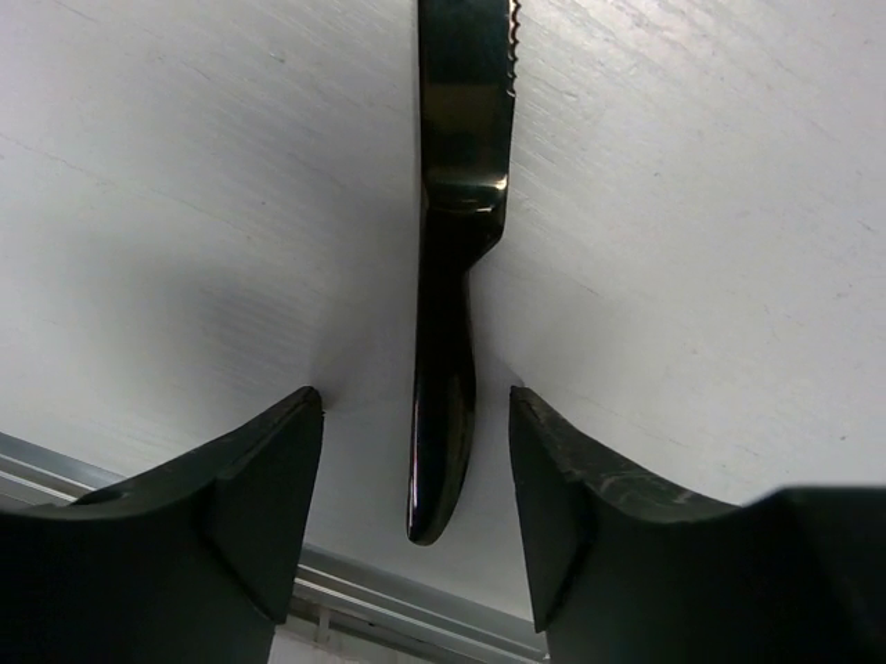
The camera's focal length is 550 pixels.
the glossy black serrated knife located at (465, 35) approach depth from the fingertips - 0.029 meters
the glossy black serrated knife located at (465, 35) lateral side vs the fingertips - right
